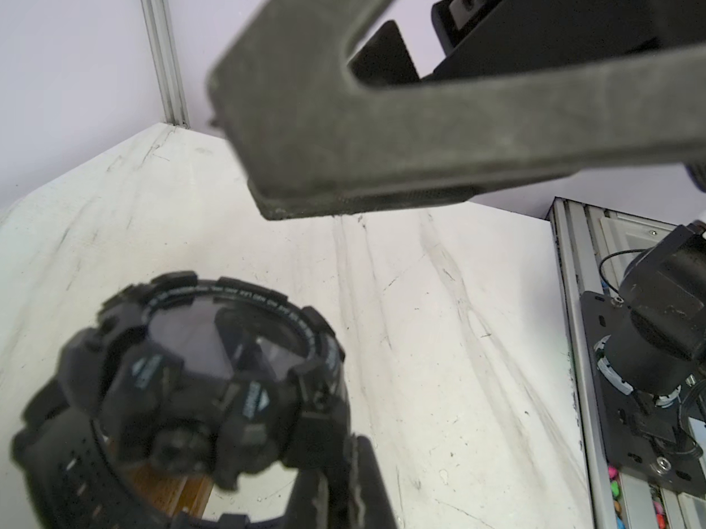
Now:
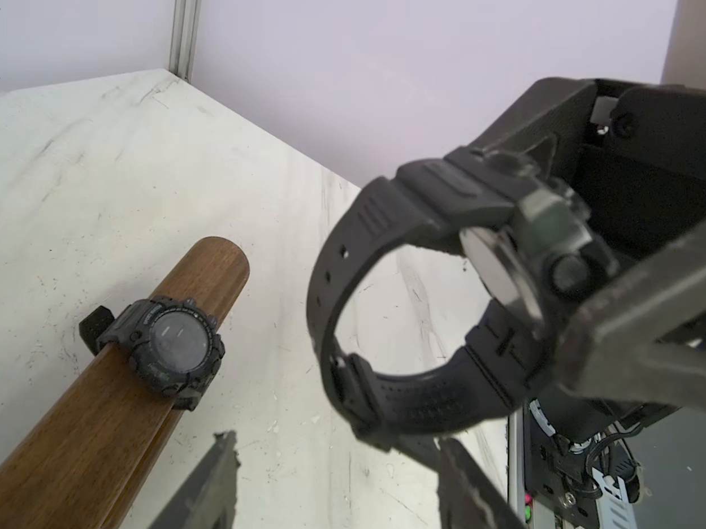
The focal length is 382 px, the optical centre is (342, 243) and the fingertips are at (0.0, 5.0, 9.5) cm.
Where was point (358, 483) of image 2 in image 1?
[410, 498]
